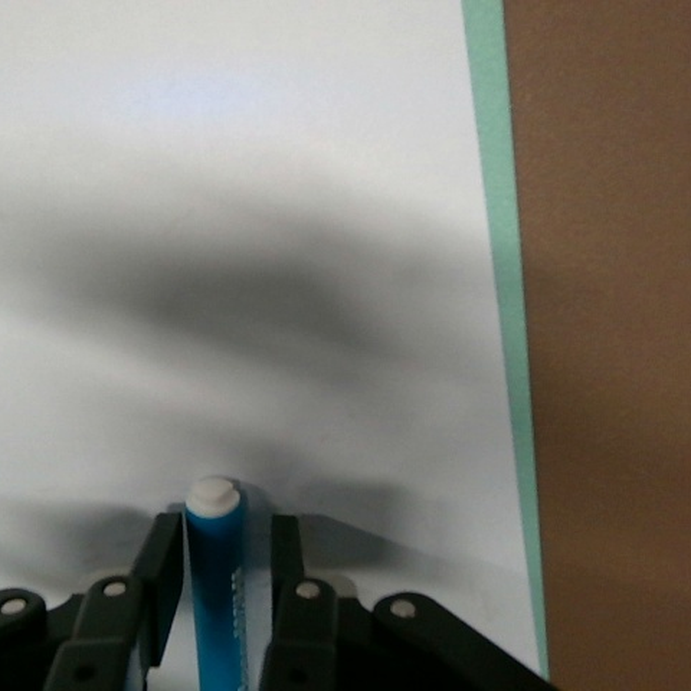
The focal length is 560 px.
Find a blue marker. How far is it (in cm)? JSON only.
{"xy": [213, 503], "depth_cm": 15.1}
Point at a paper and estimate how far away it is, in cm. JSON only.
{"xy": [137, 248], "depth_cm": 14.8}
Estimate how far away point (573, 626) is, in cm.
17.3
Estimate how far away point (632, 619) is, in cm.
17.1
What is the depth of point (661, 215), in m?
0.14
